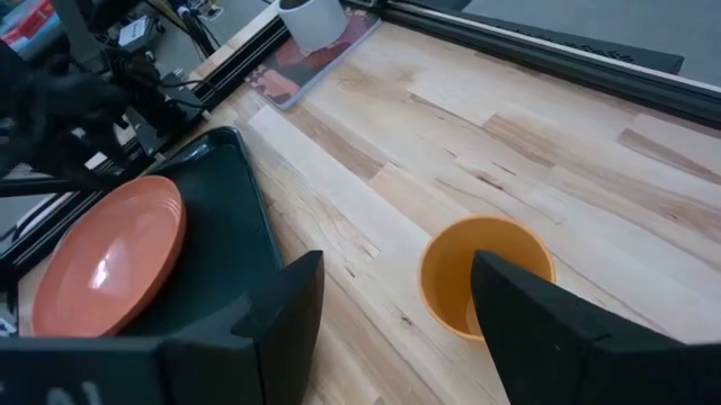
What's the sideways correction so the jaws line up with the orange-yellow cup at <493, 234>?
It's 7.5 cm to the right.

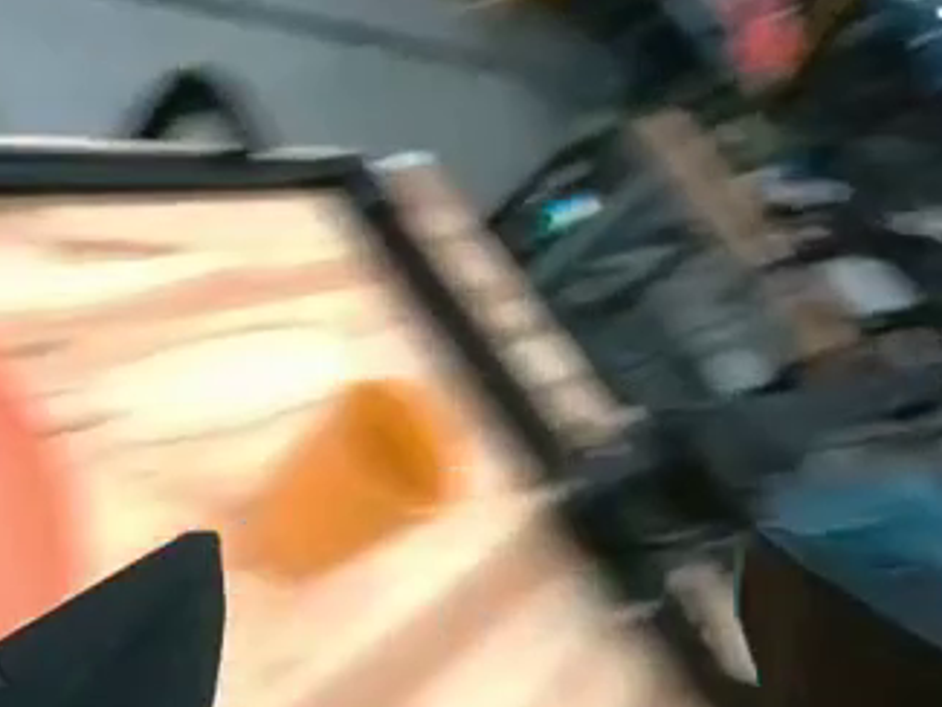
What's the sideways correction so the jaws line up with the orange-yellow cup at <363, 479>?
It's 2.6 cm to the left.

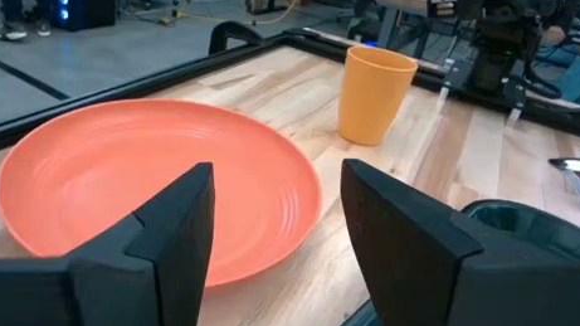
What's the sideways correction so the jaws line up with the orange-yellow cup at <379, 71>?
It's 13.9 cm to the right.

